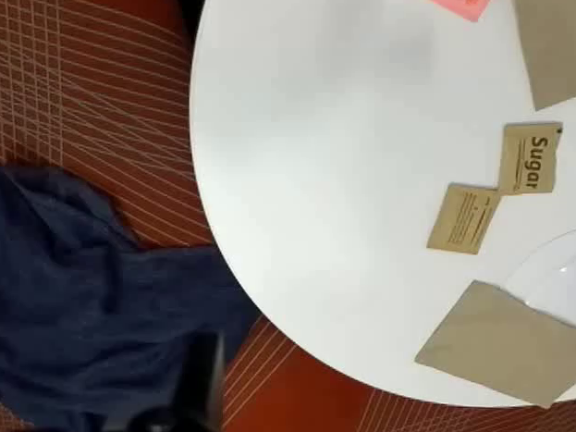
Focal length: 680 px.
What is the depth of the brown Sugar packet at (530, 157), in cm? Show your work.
True size ≈ 5.8 cm
Edge pixels: (527, 193), (533, 123)
Size in pixels = sqrt((533 - 527)^2 + (193 - 123)^2) = 70 px
Depth = focal length * true size / size in pixels = 680 * 5.8 / 70 = 56.3 cm
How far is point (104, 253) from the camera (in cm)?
87.1
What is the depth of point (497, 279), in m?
0.623
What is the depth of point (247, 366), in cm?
102.7
